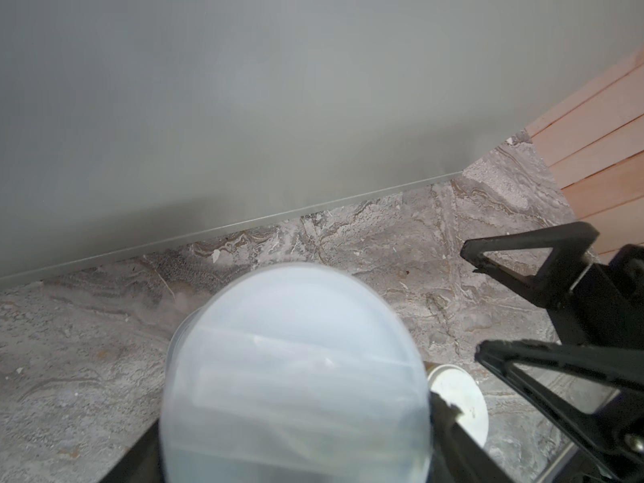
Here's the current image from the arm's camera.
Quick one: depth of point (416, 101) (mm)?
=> 182 millimeters
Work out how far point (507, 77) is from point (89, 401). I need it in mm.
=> 378 millimeters
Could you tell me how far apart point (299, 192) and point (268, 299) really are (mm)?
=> 180 millimeters
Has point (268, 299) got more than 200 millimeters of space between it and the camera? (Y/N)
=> N
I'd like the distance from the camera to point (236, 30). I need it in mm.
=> 91 millimeters
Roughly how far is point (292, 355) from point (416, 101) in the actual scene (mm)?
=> 170 millimeters
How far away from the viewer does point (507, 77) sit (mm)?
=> 207 millimeters
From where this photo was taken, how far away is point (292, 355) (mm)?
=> 76 millimeters
